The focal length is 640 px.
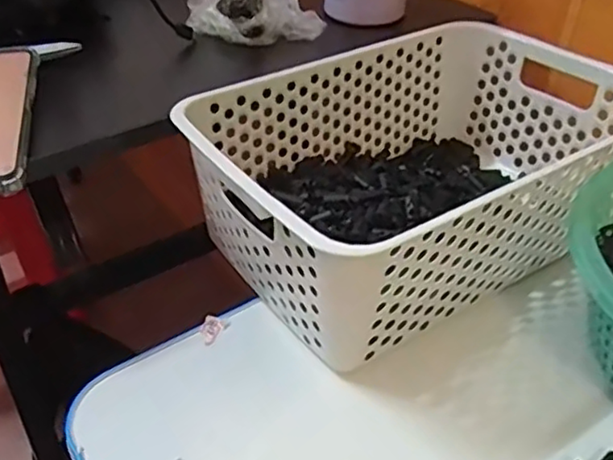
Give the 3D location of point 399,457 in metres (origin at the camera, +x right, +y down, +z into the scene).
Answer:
(0.050, 0.124, 0.358)

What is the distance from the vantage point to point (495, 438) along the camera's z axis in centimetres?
37.4

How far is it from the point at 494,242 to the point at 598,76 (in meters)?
0.20

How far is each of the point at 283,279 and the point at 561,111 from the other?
294 millimetres

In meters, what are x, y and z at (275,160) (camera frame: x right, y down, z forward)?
(-0.026, -0.056, 0.513)

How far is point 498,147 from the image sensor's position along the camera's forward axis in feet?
1.94

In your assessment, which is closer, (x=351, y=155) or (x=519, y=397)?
(x=519, y=397)

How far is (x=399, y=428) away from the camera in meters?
0.37

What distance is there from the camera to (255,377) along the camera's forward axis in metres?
0.39

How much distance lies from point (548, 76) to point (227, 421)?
0.43 m

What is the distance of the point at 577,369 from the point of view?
417 millimetres

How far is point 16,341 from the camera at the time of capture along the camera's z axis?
63.3 cm

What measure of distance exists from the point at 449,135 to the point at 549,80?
0.10 m

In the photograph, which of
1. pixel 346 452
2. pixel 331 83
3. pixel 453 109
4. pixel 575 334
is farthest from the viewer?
pixel 453 109

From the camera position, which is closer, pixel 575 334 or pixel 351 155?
pixel 575 334

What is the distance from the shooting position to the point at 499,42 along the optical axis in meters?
0.57

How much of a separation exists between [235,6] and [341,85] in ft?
0.36

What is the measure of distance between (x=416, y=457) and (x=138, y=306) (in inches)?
15.82

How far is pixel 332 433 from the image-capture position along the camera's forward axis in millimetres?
367

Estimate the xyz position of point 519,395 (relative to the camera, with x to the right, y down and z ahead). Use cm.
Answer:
(12.6, 9.9, 39.7)

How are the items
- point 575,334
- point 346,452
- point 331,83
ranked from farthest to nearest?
point 331,83 → point 575,334 → point 346,452

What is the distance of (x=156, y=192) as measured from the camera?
2.270 feet

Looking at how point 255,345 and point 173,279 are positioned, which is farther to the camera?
point 173,279
